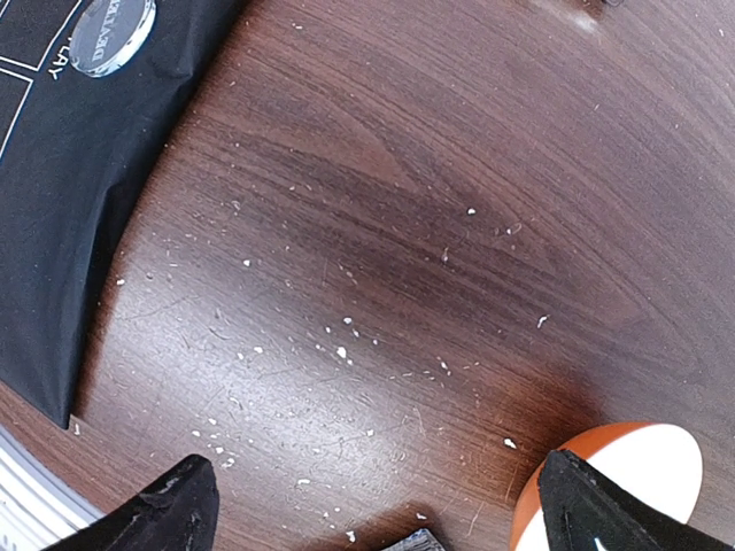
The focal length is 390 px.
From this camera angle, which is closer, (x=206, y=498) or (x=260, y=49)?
(x=206, y=498)

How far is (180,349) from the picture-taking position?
0.580ft

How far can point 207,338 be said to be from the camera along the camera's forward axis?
0.581 ft

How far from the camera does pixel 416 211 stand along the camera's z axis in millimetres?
180

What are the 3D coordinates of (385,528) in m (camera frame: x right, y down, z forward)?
(0.007, 0.144, 0.186)

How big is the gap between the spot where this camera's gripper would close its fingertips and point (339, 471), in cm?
10.5

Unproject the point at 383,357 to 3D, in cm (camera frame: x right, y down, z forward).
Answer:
(0.5, 4.0, 18.2)

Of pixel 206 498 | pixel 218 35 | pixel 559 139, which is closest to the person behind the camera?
pixel 206 498

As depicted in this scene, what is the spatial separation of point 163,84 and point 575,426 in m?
0.284

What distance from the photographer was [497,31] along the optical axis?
0.583 feet

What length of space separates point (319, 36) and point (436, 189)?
0.329 ft

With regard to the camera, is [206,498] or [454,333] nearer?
[206,498]

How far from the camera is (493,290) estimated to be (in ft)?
0.601

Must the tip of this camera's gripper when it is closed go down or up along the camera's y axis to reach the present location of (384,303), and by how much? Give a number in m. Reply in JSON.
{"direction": "up", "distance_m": 0.040}

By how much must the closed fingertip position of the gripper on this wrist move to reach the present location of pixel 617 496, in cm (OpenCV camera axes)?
(5.0, -0.7, -3.0)

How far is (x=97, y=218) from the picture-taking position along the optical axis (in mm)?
155

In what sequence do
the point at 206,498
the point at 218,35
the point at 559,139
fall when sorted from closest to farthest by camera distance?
the point at 206,498 < the point at 218,35 < the point at 559,139

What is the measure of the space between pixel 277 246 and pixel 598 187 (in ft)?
0.559

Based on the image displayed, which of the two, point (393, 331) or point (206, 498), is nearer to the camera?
point (206, 498)

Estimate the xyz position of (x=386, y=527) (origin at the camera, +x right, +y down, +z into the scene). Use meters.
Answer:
(0.007, 0.143, 0.186)

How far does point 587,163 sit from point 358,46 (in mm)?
135

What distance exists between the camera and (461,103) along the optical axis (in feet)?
0.586

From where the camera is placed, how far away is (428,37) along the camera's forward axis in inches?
6.94

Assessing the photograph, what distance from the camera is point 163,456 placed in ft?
0.585

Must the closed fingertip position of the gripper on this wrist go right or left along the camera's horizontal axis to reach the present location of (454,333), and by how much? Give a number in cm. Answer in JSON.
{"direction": "right", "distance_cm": 3.7}

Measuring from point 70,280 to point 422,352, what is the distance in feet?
0.596
